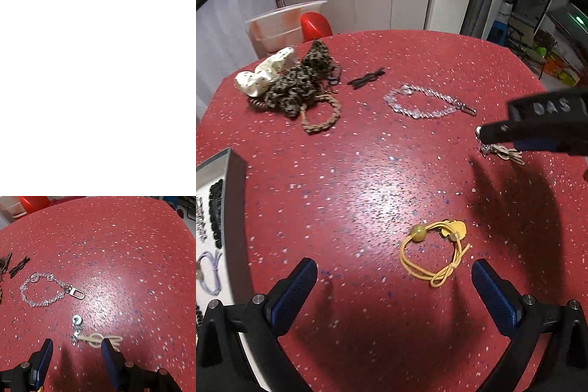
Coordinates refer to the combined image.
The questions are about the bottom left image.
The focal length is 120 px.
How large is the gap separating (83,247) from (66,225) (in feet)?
0.266

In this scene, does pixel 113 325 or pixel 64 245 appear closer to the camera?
pixel 113 325

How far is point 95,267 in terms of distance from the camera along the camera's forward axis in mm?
175

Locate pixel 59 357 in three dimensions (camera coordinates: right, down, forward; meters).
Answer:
(-0.049, 0.083, 0.136)

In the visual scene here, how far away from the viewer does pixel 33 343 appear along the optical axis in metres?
0.144

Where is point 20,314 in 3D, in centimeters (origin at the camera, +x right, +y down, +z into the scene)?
(-12.3, 3.1, 16.1)

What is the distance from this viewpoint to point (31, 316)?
0.158 metres

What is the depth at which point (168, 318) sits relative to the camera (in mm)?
143

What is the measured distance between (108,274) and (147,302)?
65mm

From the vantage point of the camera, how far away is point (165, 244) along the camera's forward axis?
0.183 m

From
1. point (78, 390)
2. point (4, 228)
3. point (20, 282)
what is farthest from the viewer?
point (4, 228)

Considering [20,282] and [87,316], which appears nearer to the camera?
[87,316]

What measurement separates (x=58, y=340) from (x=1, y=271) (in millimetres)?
205

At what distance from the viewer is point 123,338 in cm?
14.0

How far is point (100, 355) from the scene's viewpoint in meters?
0.135

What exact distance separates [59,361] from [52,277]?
4.90 inches

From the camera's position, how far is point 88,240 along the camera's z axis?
7.69 inches
